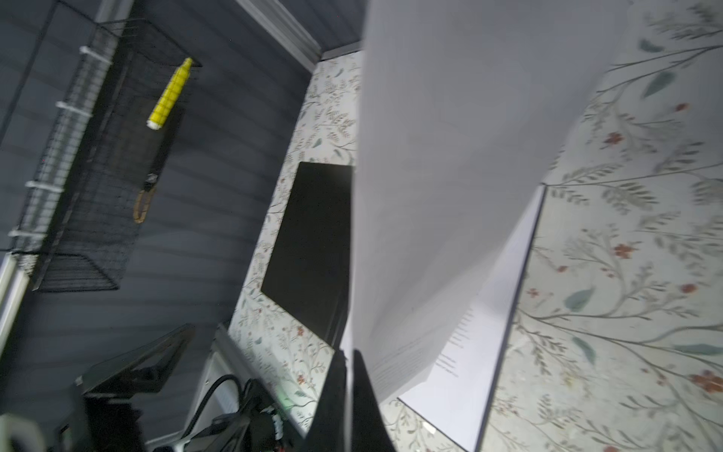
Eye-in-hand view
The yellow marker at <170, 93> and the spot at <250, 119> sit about 26.1cm from each other.
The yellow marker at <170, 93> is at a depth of 38.1cm.
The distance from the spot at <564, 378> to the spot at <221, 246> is 67.5cm.
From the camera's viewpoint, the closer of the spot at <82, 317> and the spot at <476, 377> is the spot at <476, 377>.
